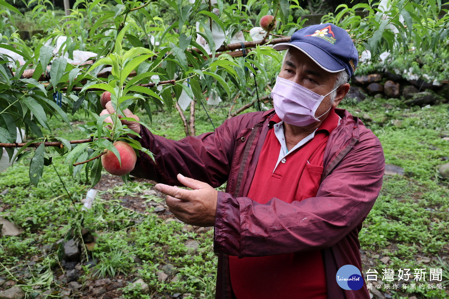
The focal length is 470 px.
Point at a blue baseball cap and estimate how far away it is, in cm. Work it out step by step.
Position in the image: (326, 47)
Edge pixels: (292, 35), (357, 58)
Size in pixels = √((357 - 292)² + (58 - 35)²) = 69 px
True size ≈ 17.1 cm
Distance from the camera = focal length · true size / size in pixels = 470 · 17.1 / 69 = 116.5 cm
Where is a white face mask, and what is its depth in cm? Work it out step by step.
Position in the image: (296, 102)
Edge pixels: (273, 89), (321, 116)
Size in pixels = √((321 - 273)² + (116 - 89)²) = 55 px
True size ≈ 14.2 cm
Distance from the camera = focal length · true size / size in pixels = 470 · 14.2 / 55 = 121.3 cm
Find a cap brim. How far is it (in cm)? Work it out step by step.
Position in the image: (314, 55)
Edge pixels: (275, 44), (345, 68)
Size in pixels = √((345 - 275)² + (68 - 44)²) = 74 px
True size ≈ 17.7 cm
Distance from the camera = focal length · true size / size in pixels = 470 · 17.7 / 74 = 112.4 cm
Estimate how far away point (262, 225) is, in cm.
94.3
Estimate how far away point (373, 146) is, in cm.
107.8
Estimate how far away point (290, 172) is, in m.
1.143
